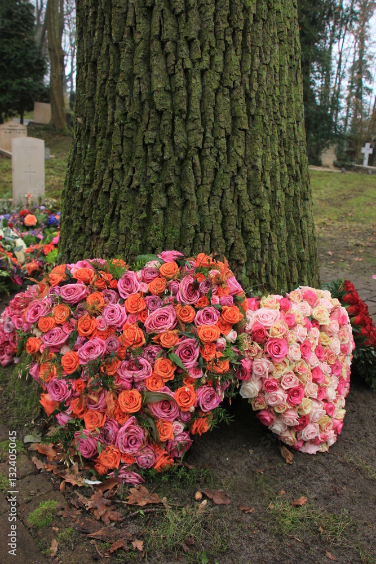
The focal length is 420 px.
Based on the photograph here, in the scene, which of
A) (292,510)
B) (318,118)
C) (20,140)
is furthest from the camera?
(318,118)

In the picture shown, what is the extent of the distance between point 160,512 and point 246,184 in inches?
69.1

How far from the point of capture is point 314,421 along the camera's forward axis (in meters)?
2.24

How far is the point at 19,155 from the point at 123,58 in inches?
245

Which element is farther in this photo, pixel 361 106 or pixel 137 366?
pixel 361 106

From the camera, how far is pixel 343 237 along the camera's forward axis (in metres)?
8.20

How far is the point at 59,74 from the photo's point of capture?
16688 mm

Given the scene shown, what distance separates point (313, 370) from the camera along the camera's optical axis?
2283 mm

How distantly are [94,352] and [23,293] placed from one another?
1.12 metres

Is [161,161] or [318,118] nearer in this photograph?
[161,161]

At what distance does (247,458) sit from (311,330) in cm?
76

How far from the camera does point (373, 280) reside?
213 inches

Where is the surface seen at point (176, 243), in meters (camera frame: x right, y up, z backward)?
(-0.07, 0.22, -2.41)

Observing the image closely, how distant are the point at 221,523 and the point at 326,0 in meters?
21.9

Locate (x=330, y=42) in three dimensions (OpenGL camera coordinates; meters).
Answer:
(6.30, 10.59, -18.67)

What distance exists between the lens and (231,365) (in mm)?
2137

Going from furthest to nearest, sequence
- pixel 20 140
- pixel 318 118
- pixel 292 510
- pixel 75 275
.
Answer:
pixel 318 118, pixel 20 140, pixel 75 275, pixel 292 510

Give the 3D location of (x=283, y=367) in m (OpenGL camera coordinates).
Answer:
(0.49, -0.44, -2.17)

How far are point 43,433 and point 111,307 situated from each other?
89 centimetres

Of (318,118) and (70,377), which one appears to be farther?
(318,118)

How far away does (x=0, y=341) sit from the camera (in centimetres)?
290

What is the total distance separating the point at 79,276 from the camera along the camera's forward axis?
223 cm

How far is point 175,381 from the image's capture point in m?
2.02
